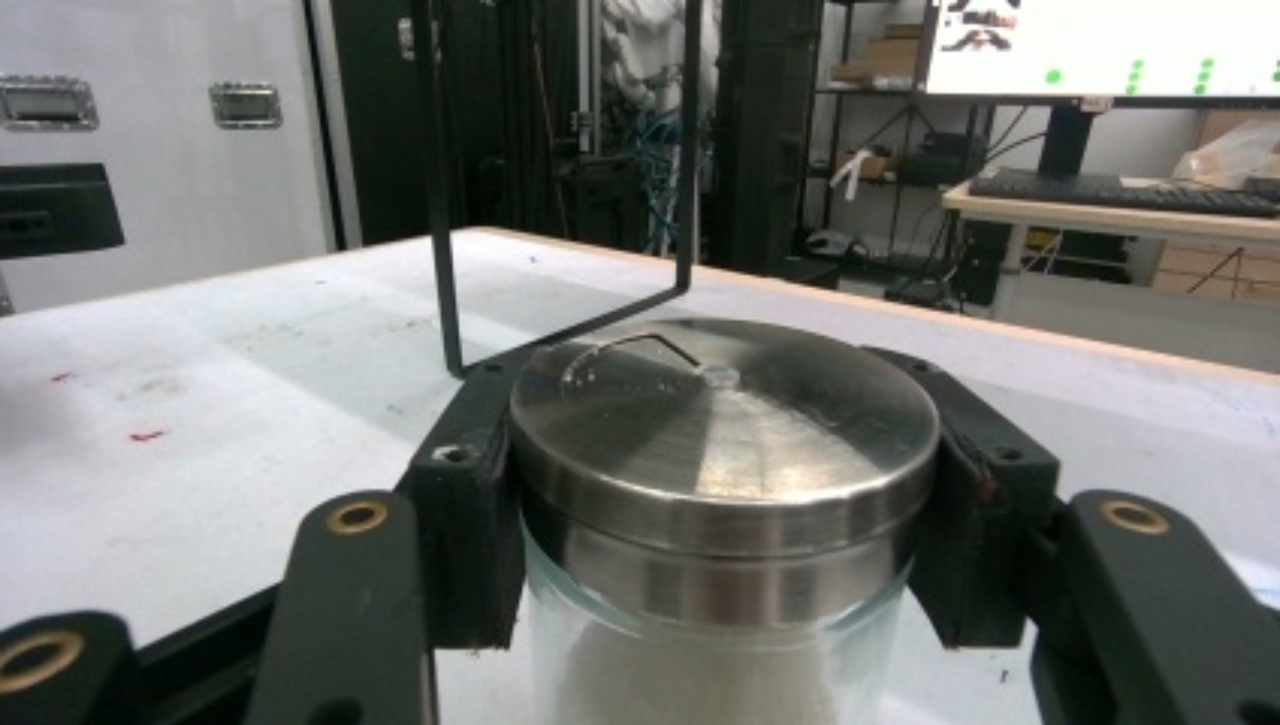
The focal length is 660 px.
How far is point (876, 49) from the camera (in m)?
2.781
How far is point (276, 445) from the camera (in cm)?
26.1
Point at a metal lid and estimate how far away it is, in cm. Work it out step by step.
Position in the image: (723, 439)
Endpoints: (526, 488), (936, 436)
Apparent size = sqrt((936 - 526)**2 + (488 - 436)**2) = 413 px
Actual size ~ 4.8 cm
Depth = focal length * actual size / apparent size = 660 * 4.8 / 413 = 7.7 cm
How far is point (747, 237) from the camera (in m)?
2.447
